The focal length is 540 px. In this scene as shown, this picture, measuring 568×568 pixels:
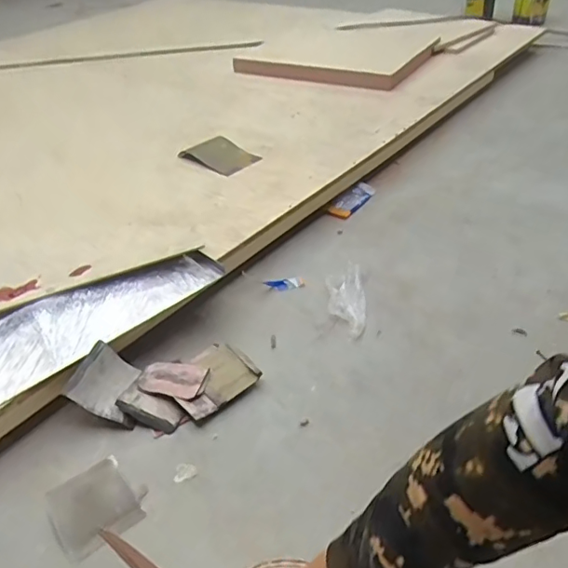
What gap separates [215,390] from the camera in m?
0.935

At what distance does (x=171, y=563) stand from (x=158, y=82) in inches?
64.90

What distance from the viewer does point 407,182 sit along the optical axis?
1484mm

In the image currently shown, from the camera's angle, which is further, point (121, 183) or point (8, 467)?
point (121, 183)

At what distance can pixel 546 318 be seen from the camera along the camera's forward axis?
1.018 m

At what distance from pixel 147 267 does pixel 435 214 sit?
671 millimetres

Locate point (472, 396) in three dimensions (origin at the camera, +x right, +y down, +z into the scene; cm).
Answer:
(31.2, 18.5, 88.8)

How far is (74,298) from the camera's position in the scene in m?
1.012

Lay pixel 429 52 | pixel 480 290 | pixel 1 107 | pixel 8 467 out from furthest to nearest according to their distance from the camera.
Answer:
pixel 1 107 → pixel 429 52 → pixel 480 290 → pixel 8 467

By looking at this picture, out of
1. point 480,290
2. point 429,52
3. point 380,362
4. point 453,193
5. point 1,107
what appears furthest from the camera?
point 1,107

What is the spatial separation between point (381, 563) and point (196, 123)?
1491 mm

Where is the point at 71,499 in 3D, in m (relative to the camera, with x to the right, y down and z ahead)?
(-0.317, 0.321, 0.799)

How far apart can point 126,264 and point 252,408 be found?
0.399m

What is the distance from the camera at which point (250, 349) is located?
1.019 metres

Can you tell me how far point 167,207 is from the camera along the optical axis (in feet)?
4.201

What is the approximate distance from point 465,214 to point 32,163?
1.198 meters

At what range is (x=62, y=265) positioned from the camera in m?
1.093

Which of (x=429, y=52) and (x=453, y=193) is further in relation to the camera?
(x=429, y=52)

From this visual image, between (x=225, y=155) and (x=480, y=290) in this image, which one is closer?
(x=480, y=290)

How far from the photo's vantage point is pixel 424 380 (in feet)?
3.093

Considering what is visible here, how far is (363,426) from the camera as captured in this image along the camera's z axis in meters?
0.871

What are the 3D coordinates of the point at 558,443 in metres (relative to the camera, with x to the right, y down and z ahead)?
(0.156, 0.091, 0.305)

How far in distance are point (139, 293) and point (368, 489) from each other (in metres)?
0.545
